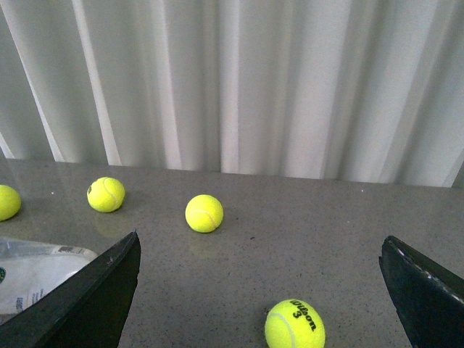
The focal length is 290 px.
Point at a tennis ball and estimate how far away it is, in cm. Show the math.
Position in the image: (293, 325)
Edges: (265, 323), (322, 323)
Span in the image = 322 - 265 = 57 px
True span: about 6.5 cm
Distance from the camera = focal length * true span / span in the image = 290 * 6.5 / 57 = 33.1 cm
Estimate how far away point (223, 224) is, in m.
0.557
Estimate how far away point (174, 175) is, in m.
0.716
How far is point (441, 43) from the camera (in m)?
0.569
